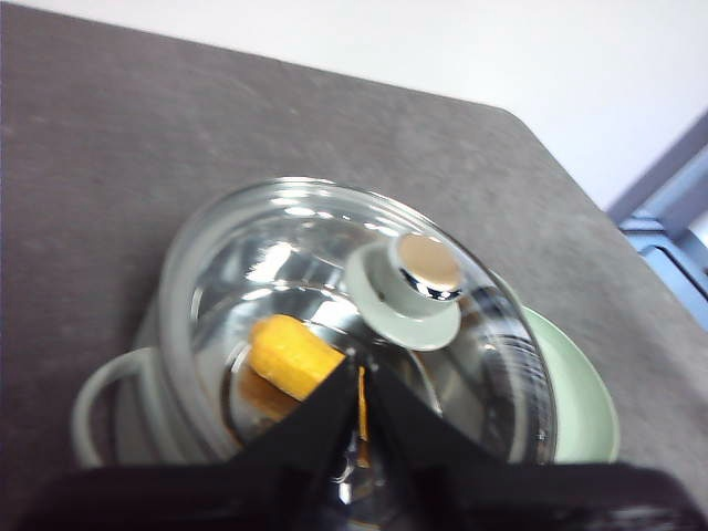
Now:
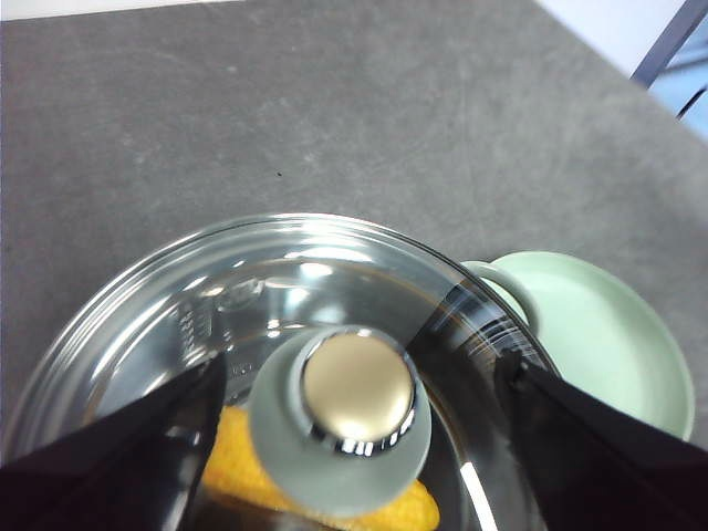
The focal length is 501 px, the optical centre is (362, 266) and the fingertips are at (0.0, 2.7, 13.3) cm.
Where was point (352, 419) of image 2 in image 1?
[423, 278]
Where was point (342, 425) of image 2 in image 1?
[417, 277]
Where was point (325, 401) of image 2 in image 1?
[409, 263]
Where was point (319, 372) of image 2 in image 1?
[407, 249]
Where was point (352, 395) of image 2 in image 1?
[424, 266]
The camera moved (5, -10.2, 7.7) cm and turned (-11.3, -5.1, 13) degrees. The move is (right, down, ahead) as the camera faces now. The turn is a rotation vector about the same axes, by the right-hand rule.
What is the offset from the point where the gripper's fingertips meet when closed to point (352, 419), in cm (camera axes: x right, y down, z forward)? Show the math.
Same point in image 1: (423, 278)
Lens distortion: small
Corrected for the turn = (423, 278) rotated by (11.3, 5.1, -13) degrees = (460, 159)
Shift in y = 159 - 419 = -260 px
Pixels from centre = 159 - 266 = -107 px
Depth = (focal length * move down - pixels from centre * move ahead) / shift = (501 * (-10.2) - (-107) * 7.7) / (-260) = (-5110.2 - (-823.9)) / (-260) = -4286.3 / (-260) = 16.5 cm
Right of the camera = (x - centre x) * depth / focal length = (352 - 362) * 16.5 / 501 = -0.3 cm
Down from the camera = (y - centre y) * depth / focal length = (419 - 266) * 16.5 / 501 = 5.0 cm
From the fingertips = (right, down, depth) - fingertips = (-0.3, 5.0, 16.5) - (0.0, 2.7, 13.3) = (-0.3, 2.3, 3.2) cm
Between the fingers? no
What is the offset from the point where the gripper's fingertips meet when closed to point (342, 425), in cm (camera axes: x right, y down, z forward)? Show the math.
Same point in image 1: (417, 277)
Lens distortion: small
Corrected for the turn = (417, 277) rotated by (11.3, 5.1, -13) degrees = (454, 159)
Shift in y = 159 - 425 = -266 px
Pixels from centre = 159 - 266 = -107 px
Depth = (focal length * move down - pixels from centre * move ahead) / shift = (501 * (-10.2) - (-107) * 7.7) / (-266) = (-5110.2 - (-823.9)) / (-266) = -4286.3 / (-266) = 16.1 cm
Right of the camera = (x - centre x) * depth / focal length = (342 - 362) * 16.1 / 501 = -0.6 cm
Down from the camera = (y - centre y) * depth / focal length = (425 - 266) * 16.1 / 501 = 5.1 cm
From the fingertips = (right, down, depth) - fingertips = (-0.6, 5.1, 16.1) - (0.0, 2.7, 13.3) = (-0.6, 2.4, 2.8) cm
Between the fingers? no
